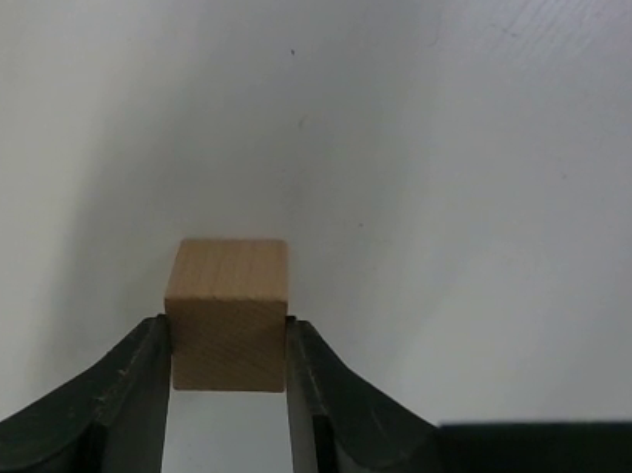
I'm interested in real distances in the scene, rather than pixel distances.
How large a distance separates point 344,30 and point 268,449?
5.38 inches

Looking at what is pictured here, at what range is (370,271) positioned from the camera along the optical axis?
17.3 centimetres

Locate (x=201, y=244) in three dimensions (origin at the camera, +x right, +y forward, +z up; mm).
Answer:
(-31, 163, -2)

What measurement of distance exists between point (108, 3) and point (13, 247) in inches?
2.88

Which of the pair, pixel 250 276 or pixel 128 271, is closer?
pixel 250 276

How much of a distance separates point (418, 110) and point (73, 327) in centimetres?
11.7

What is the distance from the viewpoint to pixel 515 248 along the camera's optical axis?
172 millimetres

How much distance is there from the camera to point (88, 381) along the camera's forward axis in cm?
9.8

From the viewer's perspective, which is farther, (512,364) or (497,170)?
(512,364)

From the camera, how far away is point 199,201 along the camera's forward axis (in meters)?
0.161

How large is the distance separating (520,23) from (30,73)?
0.384 ft

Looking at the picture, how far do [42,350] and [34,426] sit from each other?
0.368ft

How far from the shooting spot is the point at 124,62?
0.143 meters

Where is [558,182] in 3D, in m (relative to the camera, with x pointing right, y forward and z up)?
(0.063, 0.164, 0.014)

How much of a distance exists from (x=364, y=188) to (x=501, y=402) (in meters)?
0.088

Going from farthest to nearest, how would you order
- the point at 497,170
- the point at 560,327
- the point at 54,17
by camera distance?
the point at 560,327 > the point at 497,170 > the point at 54,17

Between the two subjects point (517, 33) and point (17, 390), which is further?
point (17, 390)

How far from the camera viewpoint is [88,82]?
14.5cm

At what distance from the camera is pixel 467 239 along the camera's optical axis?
17.0 cm

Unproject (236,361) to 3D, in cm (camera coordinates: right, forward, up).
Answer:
(-2.0, 14.7, -3.1)

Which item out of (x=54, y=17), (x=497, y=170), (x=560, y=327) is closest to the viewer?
(x=54, y=17)

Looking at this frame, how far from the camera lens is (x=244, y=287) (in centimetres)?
14.3

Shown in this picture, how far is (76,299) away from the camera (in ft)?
0.566
